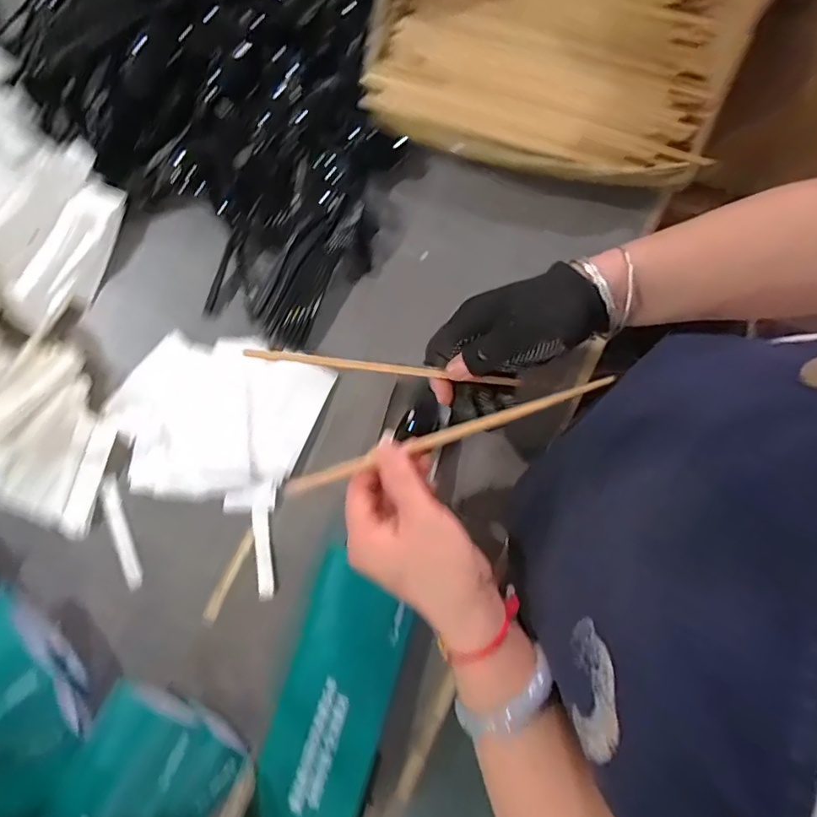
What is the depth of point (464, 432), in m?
0.35
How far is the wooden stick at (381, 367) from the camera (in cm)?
37.2
